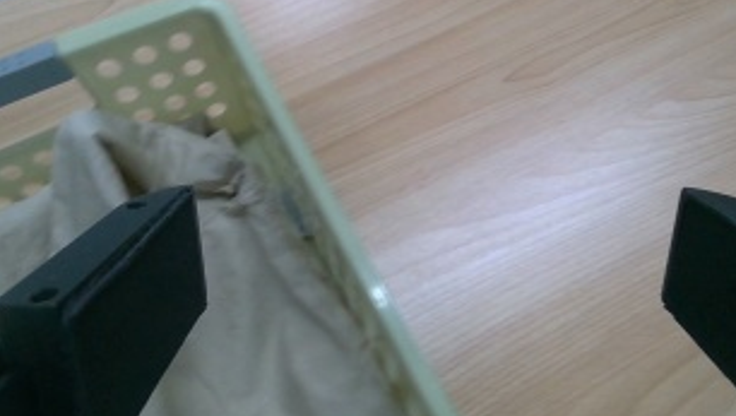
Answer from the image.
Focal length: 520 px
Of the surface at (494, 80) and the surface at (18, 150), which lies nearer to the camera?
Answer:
The surface at (18, 150)
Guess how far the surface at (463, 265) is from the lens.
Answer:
24.2 centimeters
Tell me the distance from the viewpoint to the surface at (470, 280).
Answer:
23.9 centimeters
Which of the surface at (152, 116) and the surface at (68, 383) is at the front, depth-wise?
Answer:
The surface at (68, 383)
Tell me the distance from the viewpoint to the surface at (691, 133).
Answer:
26.2 centimeters
